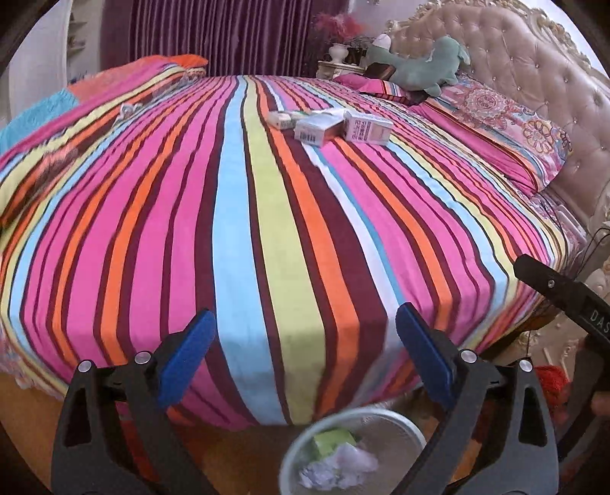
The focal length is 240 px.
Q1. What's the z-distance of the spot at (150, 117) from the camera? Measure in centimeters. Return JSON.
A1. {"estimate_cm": 39.7}

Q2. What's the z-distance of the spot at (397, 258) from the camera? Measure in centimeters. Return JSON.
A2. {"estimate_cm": 18.4}

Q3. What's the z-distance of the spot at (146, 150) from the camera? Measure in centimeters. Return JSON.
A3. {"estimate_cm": 27.0}

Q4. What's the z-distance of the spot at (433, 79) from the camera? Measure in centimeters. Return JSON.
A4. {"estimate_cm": 72.4}

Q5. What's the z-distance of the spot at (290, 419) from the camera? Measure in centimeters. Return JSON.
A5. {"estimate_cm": 23.4}

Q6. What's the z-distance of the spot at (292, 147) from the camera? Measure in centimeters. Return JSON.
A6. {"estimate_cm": 30.4}

